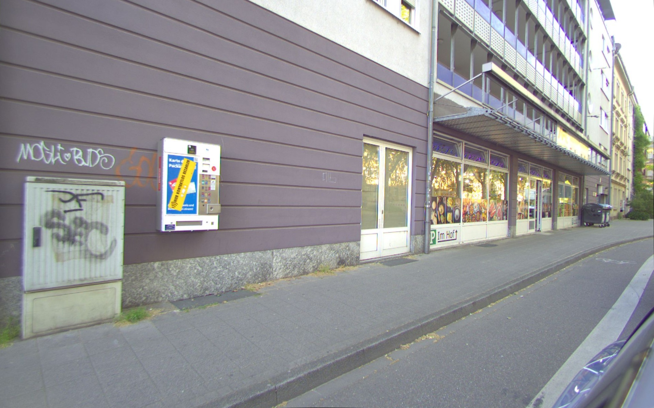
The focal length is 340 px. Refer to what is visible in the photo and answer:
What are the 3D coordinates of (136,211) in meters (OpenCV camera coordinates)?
(-2.12, 0.12, 3.83)

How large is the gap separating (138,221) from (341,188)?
3392 millimetres

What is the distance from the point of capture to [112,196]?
339 centimetres

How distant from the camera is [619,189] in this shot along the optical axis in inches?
1308

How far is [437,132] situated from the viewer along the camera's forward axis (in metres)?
9.08

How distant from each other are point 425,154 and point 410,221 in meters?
1.60

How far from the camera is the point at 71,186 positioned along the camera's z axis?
3161 millimetres

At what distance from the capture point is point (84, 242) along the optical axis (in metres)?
3.22

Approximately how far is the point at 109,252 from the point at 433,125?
718 centimetres

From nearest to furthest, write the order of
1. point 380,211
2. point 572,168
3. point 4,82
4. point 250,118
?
1. point 4,82
2. point 250,118
3. point 380,211
4. point 572,168

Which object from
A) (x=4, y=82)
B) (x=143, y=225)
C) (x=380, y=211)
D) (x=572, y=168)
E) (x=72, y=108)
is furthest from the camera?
(x=572, y=168)

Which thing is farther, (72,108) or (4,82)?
(72,108)

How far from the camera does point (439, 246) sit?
8.79 meters

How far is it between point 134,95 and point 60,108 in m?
0.71

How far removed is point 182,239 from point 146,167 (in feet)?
3.08

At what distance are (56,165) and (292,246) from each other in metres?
3.14

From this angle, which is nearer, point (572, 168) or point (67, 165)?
point (67, 165)

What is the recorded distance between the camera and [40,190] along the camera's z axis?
2.98 meters

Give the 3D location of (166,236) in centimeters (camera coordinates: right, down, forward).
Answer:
(-187, 41, 406)

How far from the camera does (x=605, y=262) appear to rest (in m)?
8.68

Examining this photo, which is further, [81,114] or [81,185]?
[81,114]

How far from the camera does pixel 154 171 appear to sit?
3967 millimetres

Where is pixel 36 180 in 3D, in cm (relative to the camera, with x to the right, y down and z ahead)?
(-252, -17, 298)
